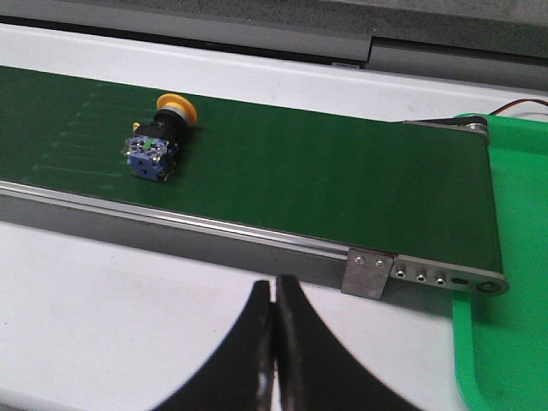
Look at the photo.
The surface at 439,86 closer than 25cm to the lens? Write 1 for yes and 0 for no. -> 0
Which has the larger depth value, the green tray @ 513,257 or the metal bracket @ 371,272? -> green tray
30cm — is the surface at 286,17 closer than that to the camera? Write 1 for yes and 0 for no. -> 0
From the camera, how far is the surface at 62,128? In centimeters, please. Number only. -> 39.6
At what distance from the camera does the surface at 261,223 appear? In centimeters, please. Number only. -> 33.0
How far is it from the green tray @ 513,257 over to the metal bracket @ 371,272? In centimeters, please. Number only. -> 15.3
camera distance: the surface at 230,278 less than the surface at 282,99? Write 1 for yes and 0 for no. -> 1
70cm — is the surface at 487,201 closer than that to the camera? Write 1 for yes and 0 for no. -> 1
